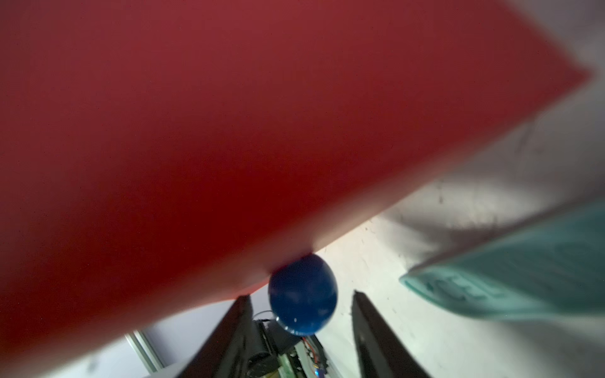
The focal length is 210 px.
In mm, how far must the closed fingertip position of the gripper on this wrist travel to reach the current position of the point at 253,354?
387

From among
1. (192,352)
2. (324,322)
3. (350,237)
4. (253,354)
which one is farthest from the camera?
(192,352)

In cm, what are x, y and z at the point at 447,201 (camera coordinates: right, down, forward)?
(4.9, 0.5, 7.0)

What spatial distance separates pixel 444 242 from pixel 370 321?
0.038 m

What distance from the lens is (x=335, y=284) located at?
0.324 ft

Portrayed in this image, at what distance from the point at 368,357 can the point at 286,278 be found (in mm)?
41

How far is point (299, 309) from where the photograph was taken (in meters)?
0.091

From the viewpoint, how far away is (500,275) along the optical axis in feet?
0.204

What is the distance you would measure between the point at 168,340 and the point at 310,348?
1.629ft

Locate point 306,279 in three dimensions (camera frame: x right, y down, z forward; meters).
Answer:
(0.003, 0.039, 0.094)

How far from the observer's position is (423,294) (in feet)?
0.310

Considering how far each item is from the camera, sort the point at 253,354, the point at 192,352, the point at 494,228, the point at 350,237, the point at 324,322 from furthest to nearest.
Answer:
the point at 192,352, the point at 253,354, the point at 350,237, the point at 324,322, the point at 494,228

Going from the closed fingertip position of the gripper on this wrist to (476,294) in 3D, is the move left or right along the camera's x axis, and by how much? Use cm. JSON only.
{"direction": "right", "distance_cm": 5.9}

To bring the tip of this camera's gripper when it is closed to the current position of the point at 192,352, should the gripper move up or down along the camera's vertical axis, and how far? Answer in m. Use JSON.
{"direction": "down", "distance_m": 0.442}

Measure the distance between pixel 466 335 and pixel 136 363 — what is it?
852 millimetres

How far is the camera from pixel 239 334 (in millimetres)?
79

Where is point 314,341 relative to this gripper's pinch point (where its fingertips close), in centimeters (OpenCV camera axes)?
(2.6, 20.7, 27.9)

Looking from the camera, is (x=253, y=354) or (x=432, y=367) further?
(x=253, y=354)

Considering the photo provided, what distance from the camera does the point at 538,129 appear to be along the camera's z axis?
0.151 feet

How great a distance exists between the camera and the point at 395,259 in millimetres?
105

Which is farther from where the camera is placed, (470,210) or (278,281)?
(278,281)

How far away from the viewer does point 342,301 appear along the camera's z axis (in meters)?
0.198

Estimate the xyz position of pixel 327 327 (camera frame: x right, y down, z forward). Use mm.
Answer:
(39, 180, 286)

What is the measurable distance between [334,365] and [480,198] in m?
0.377

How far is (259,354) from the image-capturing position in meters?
0.394

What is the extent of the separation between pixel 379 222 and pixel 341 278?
0.091m
